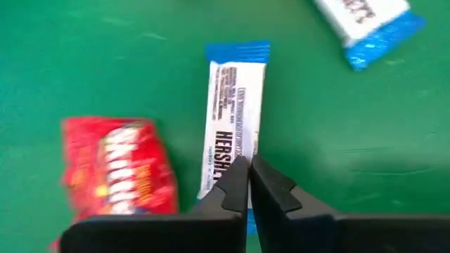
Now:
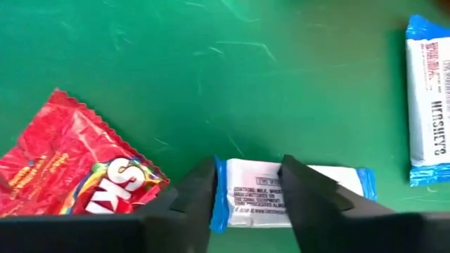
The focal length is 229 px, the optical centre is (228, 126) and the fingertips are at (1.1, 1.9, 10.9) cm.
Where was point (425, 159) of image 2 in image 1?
[350, 34]
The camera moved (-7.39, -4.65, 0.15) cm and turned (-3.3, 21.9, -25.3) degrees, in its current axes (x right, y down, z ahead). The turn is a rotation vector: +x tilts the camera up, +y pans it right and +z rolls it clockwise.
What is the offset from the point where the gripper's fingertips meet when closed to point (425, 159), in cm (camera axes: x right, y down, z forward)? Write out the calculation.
Match in image 1: (350, 34)
Lens distortion: small
Corrected for the turn = (350, 34) rotated by (3.3, -21.9, 25.3) degrees = (282, 69)
Disparity in x = 282 − 425 = -143 px
Pixels from centre = 282 − 228 = 54 px
Depth = (focal length × move right − pixels from centre × move ahead) ÷ disparity = (229 × (-7.39) − 54 × 0.15) ÷ (-143) = (-1692.31 − 8.1) ÷ (-143) = -1700.41 ÷ (-143) = 11.9 cm
Right of the camera = (x − centre x) × depth ÷ focal length = (425 − 228) × 11.9 ÷ 229 = 10.2 cm
Down from the camera = (y − centre y) × depth ÷ focal length = (159 − 126) × 11.9 ÷ 229 = 1.7 cm
Offset = (right, down, depth) − fingertips = (10.2, 1.7, 11.9) − (1.1, 1.9, 10.9) = (9.1, -0.2, 1.0) cm
If I closed now, would that point be between the fingertips? no
